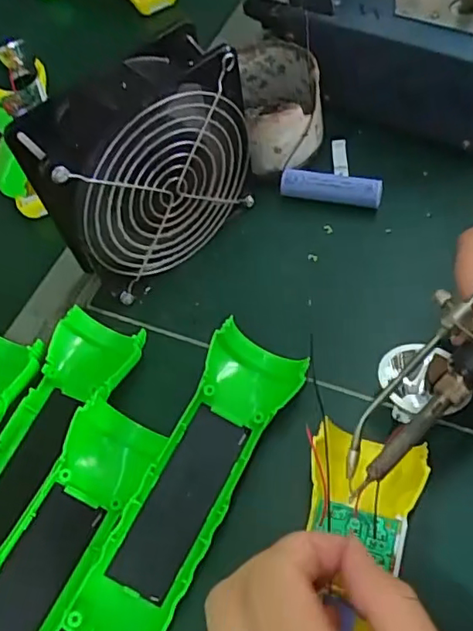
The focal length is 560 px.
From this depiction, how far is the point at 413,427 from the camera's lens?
23.0 centimetres

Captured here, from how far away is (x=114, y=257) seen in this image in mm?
317

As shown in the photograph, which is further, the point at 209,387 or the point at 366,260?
the point at 366,260

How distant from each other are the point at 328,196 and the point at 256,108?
0.340ft

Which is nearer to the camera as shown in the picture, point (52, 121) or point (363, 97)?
point (52, 121)

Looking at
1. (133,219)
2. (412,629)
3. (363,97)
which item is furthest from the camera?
(363,97)

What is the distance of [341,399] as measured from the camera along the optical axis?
0.305m

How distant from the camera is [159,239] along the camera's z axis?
334 mm

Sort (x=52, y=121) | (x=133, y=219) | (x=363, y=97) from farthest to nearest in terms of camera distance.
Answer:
1. (x=363, y=97)
2. (x=133, y=219)
3. (x=52, y=121)

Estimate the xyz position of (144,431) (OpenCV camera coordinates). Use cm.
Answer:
(-4.9, 6.3, 30.2)

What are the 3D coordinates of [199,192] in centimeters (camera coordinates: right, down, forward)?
(-2.2, -7.2, 33.1)

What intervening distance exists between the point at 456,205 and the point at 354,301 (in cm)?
9.7

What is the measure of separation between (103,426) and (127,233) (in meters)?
0.106

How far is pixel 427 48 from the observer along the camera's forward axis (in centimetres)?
34.0

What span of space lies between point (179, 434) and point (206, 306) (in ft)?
0.300

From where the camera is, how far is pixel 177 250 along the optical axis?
0.352 m

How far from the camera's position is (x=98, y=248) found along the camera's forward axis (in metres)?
0.306

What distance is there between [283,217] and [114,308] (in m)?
0.125

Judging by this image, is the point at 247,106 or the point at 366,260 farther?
the point at 247,106

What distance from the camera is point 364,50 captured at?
365 mm

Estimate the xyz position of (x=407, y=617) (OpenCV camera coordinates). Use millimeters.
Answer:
(57, 101, 186)

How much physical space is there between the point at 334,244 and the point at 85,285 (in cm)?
16.3

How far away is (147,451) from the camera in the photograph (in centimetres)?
30.0
